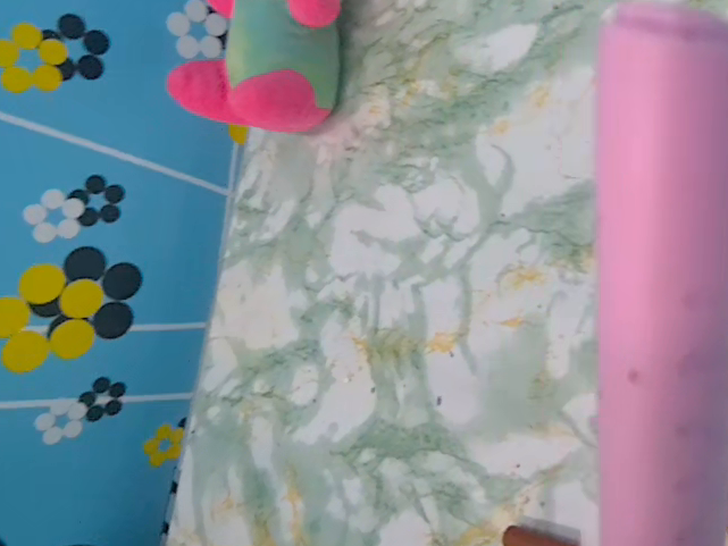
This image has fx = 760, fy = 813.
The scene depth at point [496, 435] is 40.7 cm.
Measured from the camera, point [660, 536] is 6.6 cm away.
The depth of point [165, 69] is 69.6 cm.
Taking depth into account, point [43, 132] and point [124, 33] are 8.9 cm apart.
